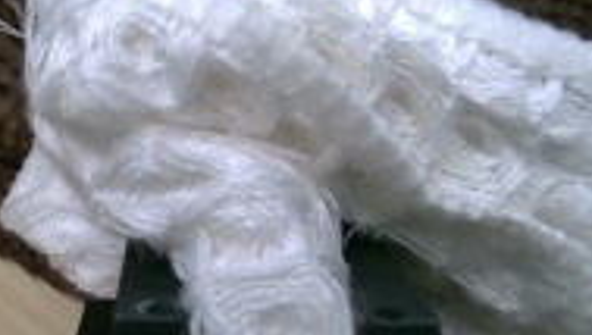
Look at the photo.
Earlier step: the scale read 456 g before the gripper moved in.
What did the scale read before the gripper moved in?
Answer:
456 g
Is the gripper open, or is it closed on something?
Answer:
Apparently closed on fabric
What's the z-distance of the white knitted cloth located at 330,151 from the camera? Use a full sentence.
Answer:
The camera depth at the white knitted cloth located at 330,151 is 8.6cm.
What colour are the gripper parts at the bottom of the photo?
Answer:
Black
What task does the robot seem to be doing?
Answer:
It seems to be handling or picking up a piece of soft fabric.
